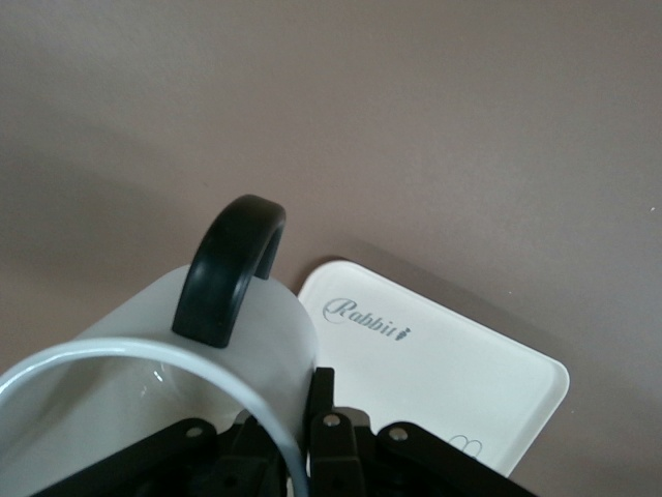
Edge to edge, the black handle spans 1.5 cm.
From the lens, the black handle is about 10.6 cm away.
